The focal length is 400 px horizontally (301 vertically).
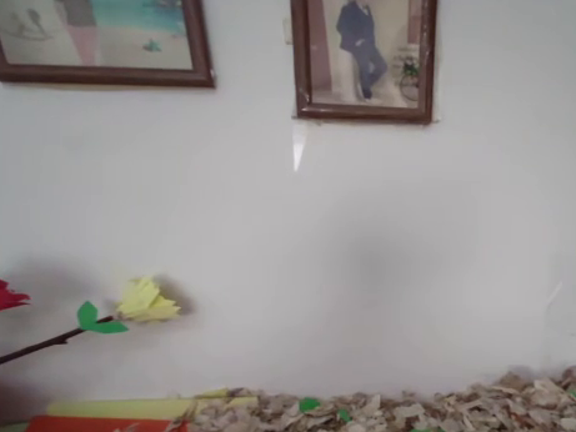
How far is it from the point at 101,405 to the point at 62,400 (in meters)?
0.046

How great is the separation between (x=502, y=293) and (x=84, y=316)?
1.686 ft

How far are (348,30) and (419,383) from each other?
57.6cm

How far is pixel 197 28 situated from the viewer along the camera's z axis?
0.497 meters

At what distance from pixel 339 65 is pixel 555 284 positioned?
0.449 meters

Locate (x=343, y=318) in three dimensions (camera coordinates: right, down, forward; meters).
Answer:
(0.074, 0.182, 0.510)

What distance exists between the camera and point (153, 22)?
49.7cm

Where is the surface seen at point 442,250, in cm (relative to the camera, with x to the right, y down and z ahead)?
(20.2, 5.8, 49.3)

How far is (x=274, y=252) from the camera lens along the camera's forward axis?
0.516 meters

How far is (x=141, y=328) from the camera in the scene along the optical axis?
531mm

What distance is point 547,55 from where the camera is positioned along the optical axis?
0.477 meters

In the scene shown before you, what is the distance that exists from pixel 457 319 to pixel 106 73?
536 millimetres

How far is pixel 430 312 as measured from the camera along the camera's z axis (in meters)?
0.497

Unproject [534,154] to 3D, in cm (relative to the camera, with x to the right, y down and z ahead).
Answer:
(30.7, -10.2, 47.9)

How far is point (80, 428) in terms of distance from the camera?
0.492 metres

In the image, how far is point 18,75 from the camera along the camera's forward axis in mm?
505

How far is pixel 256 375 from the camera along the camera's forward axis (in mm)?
517
